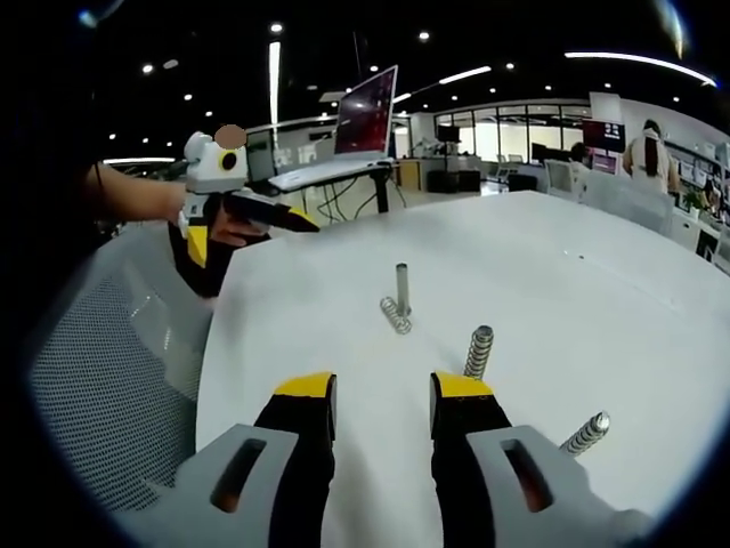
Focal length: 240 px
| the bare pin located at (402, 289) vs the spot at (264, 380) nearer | spot at (264, 380) |
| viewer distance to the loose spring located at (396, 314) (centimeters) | 26 |
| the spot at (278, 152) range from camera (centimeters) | 471 |
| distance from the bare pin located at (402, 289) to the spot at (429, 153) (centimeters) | 546 |
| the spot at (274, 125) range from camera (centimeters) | 451 |
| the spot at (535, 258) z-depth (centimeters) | 35 |
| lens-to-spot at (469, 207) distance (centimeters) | 68 |
